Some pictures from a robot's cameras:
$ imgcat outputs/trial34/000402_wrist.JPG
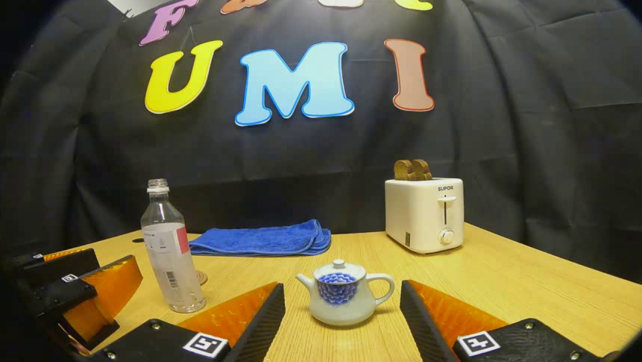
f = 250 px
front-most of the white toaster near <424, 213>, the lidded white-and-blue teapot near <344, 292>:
The lidded white-and-blue teapot.
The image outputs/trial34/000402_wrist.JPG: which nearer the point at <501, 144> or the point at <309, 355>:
The point at <309, 355>.
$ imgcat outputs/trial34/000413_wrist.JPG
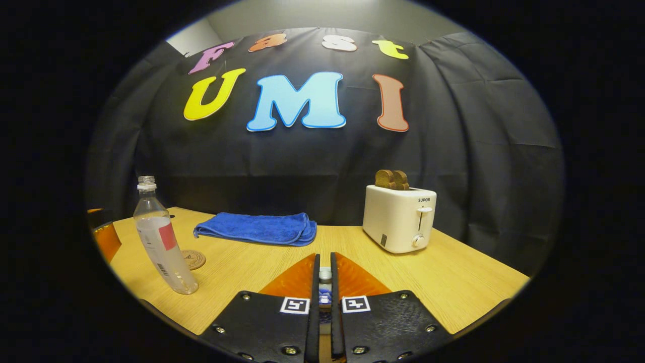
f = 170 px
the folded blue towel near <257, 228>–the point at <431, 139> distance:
0.738 m.
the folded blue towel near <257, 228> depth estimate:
0.410 m.
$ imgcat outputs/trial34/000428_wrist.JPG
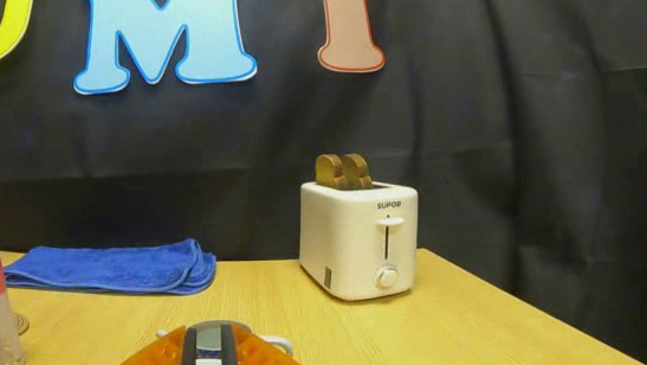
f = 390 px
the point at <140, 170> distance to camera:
0.612 m.
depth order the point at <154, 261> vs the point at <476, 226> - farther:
The point at <476, 226>.
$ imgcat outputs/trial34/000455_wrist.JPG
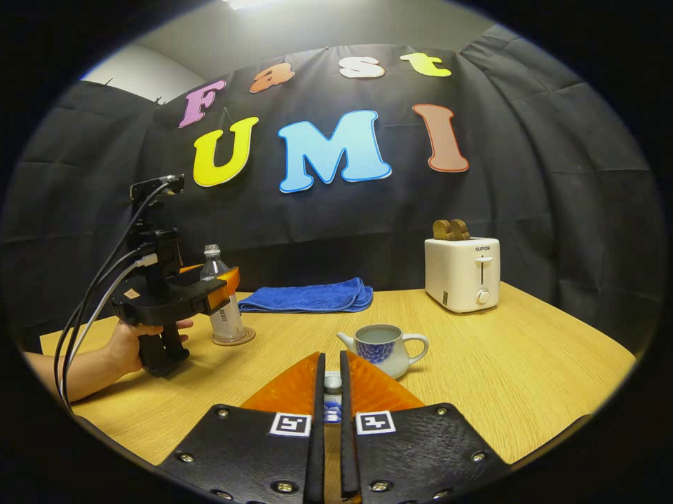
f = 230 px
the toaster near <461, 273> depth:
0.379 m.
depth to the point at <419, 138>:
0.602 m.
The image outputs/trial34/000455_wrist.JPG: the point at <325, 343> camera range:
0.348 m.
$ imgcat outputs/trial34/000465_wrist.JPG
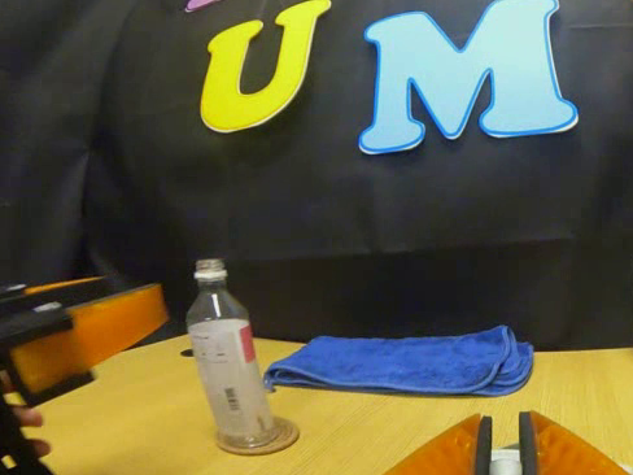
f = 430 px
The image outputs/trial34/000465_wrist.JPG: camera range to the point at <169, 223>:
0.867 m.
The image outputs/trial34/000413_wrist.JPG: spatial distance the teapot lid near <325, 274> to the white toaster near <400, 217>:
0.246 m.
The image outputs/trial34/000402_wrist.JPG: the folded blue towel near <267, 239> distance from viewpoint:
0.539 m.
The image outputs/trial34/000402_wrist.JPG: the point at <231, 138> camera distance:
0.653 m.
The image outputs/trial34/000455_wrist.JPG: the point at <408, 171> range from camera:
0.611 m.
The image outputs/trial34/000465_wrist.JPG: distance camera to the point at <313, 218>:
0.709 m.
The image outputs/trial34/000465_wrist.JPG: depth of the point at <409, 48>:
0.638 m.
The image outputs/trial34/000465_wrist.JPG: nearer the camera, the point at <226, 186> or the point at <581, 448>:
The point at <581, 448>.
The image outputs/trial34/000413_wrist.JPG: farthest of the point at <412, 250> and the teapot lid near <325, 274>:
The point at <412, 250>.
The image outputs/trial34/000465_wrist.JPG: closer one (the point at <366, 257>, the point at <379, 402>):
The point at <379, 402>.
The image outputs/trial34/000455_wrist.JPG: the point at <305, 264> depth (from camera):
0.675 m.
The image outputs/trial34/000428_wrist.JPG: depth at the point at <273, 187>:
0.682 m.
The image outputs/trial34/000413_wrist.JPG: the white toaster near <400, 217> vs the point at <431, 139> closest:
The white toaster near <400, 217>.
